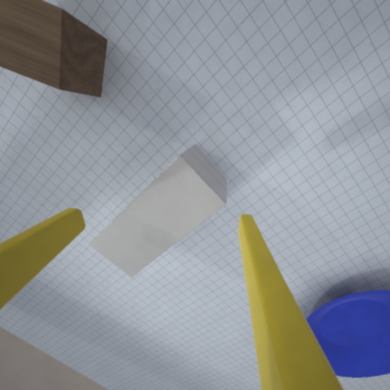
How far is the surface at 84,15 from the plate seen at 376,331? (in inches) Approx. 16.5 inches
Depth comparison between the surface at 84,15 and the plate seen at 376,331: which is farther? The plate seen at 376,331
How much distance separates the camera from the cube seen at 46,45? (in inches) Approx. 4.5 inches
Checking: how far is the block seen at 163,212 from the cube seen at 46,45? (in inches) Approx. 4.5 inches
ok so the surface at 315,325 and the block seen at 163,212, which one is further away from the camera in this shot The surface at 315,325
